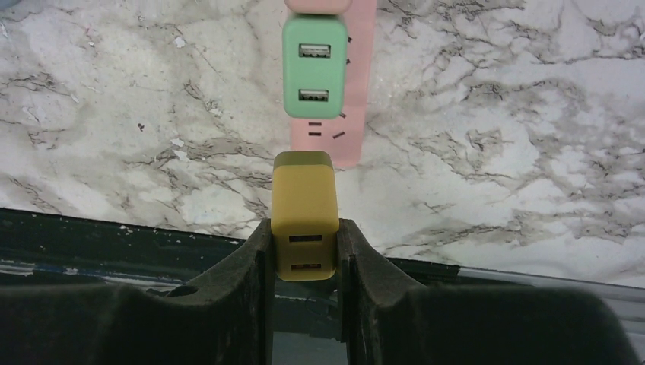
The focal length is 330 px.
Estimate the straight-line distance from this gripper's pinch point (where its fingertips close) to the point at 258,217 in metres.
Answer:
0.128

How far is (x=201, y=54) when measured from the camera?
7.77 inches

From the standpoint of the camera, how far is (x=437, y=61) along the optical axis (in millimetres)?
202

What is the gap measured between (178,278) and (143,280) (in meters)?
0.032

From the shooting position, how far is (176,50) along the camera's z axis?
196mm

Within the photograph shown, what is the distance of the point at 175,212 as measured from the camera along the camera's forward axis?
0.263m

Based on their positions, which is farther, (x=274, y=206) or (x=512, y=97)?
(x=512, y=97)

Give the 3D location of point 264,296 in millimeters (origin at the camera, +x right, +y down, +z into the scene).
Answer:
(-17, 31, 91)

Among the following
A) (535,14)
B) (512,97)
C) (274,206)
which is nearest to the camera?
(274,206)

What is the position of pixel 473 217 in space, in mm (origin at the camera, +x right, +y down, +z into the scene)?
(123, 27, 271)

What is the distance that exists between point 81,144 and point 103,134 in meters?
0.019

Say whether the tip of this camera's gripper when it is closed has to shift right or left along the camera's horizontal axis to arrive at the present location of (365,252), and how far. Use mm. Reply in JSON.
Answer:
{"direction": "right", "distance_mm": 19}

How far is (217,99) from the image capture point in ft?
0.699

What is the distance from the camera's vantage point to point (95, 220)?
0.268 m

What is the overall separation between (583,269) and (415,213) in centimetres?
18.6

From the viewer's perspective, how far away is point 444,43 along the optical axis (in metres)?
0.196

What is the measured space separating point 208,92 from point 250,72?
3.1 centimetres

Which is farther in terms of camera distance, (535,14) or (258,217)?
(258,217)

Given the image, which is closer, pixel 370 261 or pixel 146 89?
pixel 370 261

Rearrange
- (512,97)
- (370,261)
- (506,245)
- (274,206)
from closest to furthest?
1. (370,261)
2. (274,206)
3. (512,97)
4. (506,245)

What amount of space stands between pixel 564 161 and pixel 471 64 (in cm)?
11.2

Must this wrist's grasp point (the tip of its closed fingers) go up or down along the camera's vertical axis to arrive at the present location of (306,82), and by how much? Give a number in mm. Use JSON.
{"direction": "up", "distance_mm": 60}

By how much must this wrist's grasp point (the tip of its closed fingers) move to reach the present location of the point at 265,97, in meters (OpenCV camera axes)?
(-0.031, -0.075, 0.064)

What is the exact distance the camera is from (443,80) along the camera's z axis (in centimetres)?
20.9

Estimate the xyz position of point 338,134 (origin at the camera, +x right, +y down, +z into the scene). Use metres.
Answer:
(0.008, -0.030, 0.198)

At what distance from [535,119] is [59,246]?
39.1 centimetres

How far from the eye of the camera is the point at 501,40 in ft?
0.642
